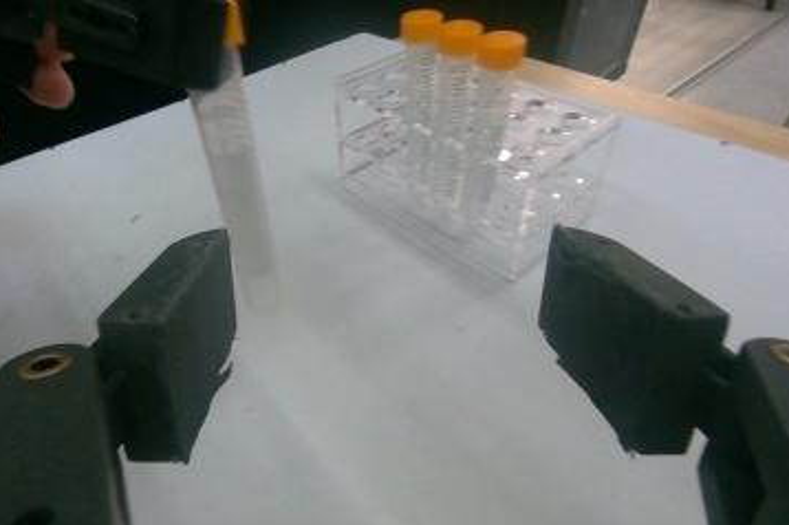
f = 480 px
- the orange cap at (501, 45) measured width: 2.0 cm
- range to the orange cap at (501, 45): 21.4 cm
